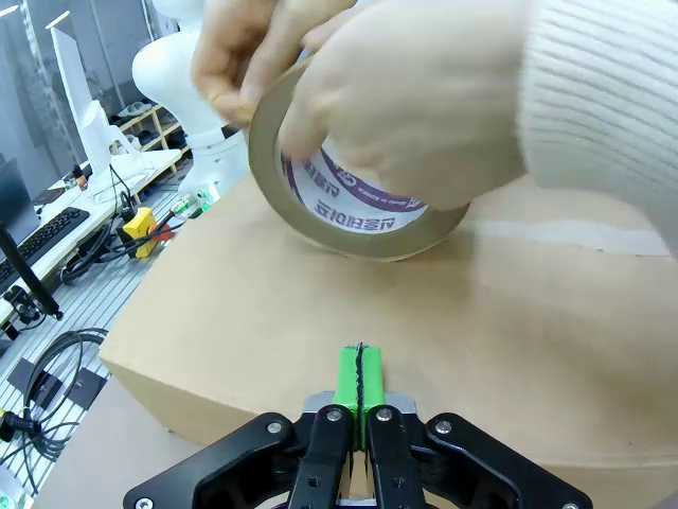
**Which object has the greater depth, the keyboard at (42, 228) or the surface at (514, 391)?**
The keyboard at (42, 228), it's more distant.

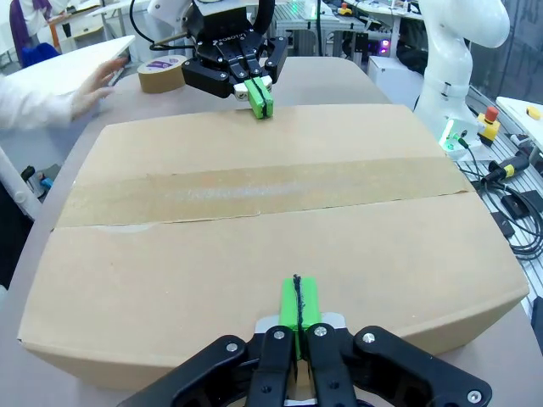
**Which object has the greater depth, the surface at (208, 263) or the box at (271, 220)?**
The box at (271, 220), it's more distant.

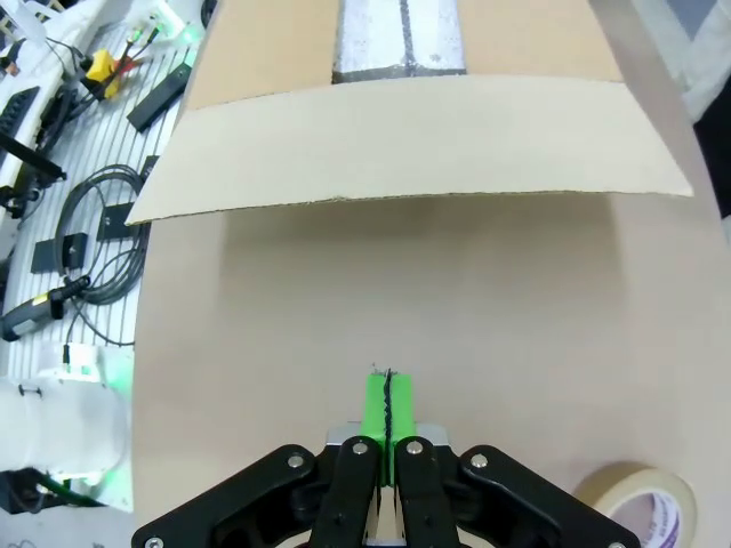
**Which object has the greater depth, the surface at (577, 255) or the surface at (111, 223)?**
The surface at (111, 223), it's more distant.

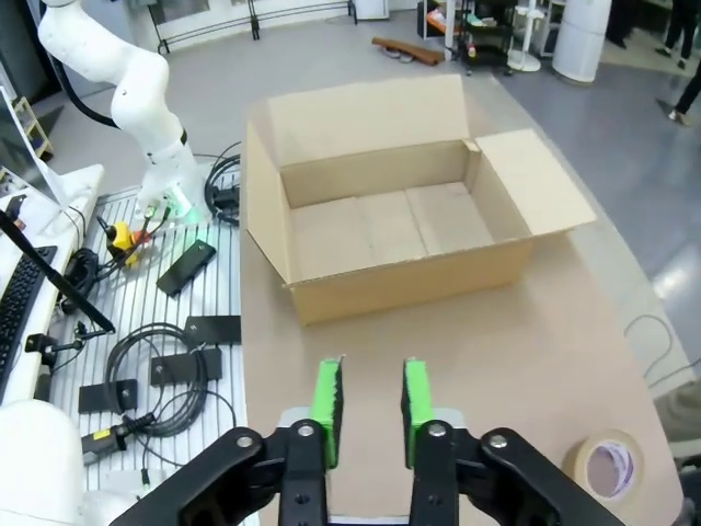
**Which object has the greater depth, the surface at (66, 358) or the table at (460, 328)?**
The surface at (66, 358), it's more distant.

